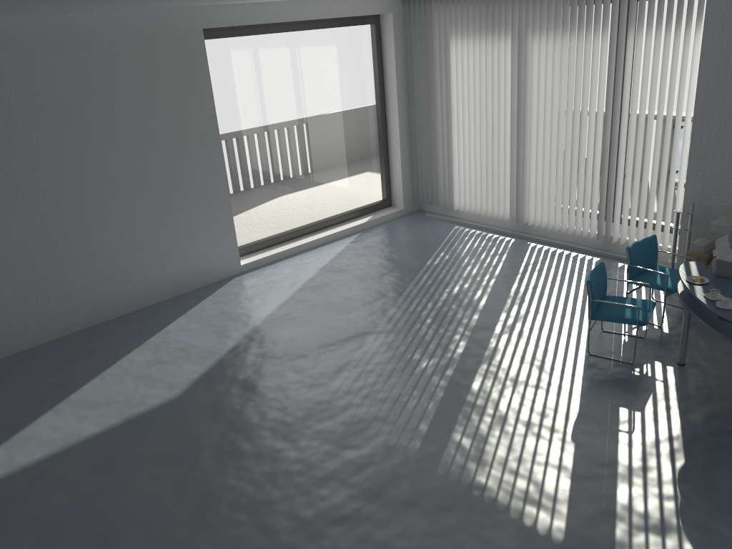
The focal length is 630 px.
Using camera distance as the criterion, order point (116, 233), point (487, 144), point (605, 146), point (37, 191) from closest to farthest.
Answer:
point (37, 191)
point (116, 233)
point (605, 146)
point (487, 144)

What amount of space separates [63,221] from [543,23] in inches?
232

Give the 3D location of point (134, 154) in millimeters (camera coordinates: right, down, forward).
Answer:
(-2534, -1308, 6924)

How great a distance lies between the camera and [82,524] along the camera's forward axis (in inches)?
164

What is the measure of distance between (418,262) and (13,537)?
5.29m

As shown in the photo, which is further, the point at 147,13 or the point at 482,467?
the point at 147,13

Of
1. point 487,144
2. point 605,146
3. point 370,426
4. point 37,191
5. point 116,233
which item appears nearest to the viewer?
point 370,426

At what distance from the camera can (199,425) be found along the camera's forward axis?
5.12m

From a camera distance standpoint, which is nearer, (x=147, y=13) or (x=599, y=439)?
(x=599, y=439)

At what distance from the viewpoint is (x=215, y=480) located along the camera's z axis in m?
4.48

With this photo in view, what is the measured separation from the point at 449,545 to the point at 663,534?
1.25m

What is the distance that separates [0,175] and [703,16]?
24.1ft

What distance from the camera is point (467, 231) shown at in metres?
9.04

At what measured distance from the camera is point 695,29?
6323mm

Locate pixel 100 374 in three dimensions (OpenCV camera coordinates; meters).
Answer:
(-2.52, 0.95, 6.01)

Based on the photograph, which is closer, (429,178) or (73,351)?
(73,351)

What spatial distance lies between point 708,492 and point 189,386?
413 cm

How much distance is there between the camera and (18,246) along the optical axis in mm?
6362

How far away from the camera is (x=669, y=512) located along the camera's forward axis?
12.7 feet

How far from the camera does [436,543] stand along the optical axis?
3.80m

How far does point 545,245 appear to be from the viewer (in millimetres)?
8300

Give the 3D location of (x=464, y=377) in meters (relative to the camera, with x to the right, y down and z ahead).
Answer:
(0.85, 0.89, 5.48)

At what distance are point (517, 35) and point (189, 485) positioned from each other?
648 centimetres
